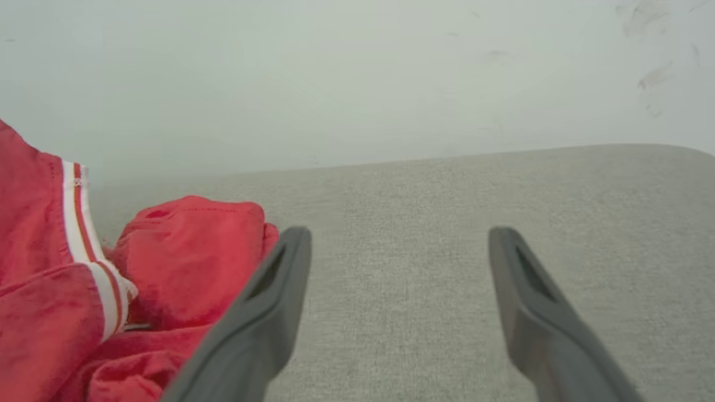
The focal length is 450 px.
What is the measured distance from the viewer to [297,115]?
2.103 feet

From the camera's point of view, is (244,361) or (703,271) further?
(703,271)

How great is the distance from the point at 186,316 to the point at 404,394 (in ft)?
0.43

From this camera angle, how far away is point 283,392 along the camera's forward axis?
236mm

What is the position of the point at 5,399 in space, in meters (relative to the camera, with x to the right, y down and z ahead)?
(-0.139, 0.079, 0.182)

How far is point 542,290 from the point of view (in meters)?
0.09

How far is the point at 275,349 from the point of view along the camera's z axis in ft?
0.28

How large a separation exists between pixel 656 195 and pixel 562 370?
356 millimetres

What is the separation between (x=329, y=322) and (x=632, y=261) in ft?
0.67

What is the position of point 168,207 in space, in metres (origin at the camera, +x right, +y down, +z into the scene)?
(-0.141, 0.005, 0.351)

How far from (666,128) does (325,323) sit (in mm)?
576

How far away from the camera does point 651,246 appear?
29.7 cm

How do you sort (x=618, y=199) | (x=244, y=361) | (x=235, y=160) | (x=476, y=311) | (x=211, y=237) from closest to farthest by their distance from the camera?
(x=244, y=361), (x=476, y=311), (x=211, y=237), (x=618, y=199), (x=235, y=160)

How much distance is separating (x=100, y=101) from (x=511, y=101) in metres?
0.57

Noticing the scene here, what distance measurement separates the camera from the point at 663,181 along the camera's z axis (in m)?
0.37

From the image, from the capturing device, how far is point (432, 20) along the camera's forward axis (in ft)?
1.85

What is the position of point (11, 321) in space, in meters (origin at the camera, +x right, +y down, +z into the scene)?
(-0.145, 0.051, 0.194)

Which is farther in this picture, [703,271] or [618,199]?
[618,199]

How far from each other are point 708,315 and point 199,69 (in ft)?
2.02

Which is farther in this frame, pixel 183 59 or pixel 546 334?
pixel 183 59

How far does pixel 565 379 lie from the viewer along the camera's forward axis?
68 mm

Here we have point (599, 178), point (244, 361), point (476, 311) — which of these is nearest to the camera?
point (244, 361)

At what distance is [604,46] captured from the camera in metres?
0.55
